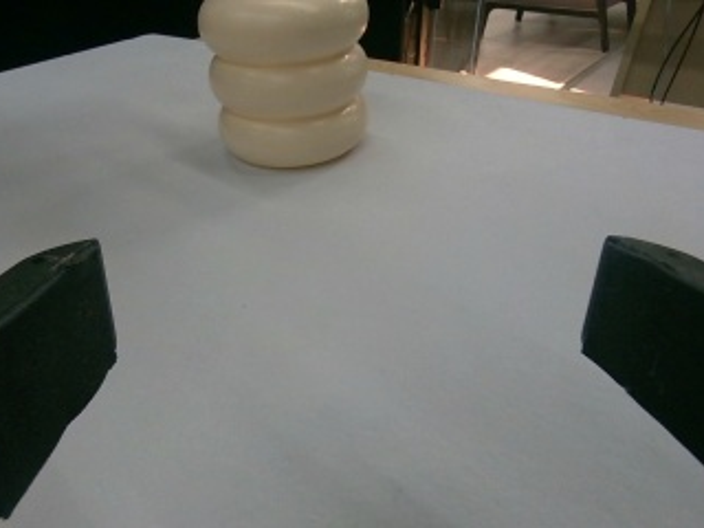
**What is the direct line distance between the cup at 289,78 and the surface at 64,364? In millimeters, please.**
235

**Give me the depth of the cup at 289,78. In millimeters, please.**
271

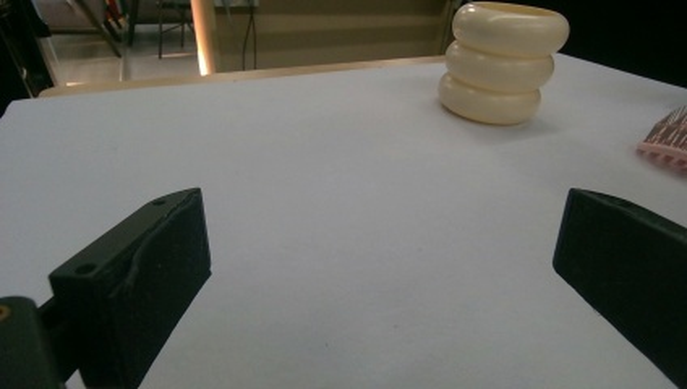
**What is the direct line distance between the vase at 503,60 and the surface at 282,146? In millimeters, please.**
211

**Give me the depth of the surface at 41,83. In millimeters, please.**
1087

